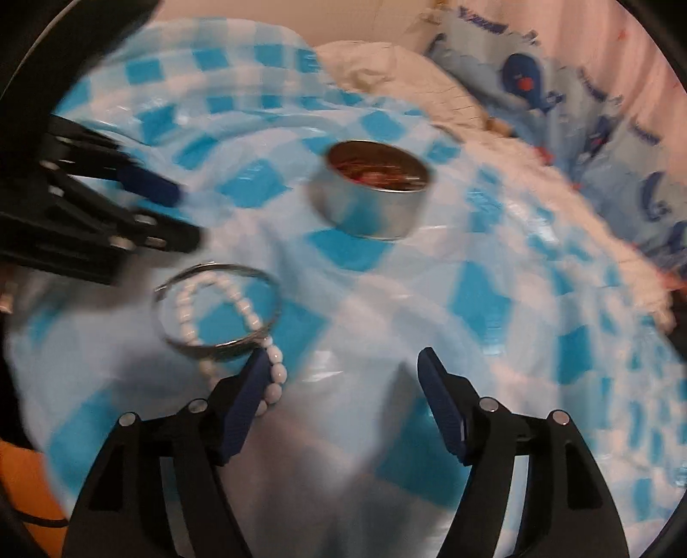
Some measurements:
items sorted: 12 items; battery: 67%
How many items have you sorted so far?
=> 12 items
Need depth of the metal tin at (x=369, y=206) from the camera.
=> About 18.9 cm from the camera.
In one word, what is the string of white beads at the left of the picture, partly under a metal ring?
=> Necklace
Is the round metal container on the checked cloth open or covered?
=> Open at the top
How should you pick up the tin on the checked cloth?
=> Grip it gently by its sides and keep it upright so the contents don't spill.
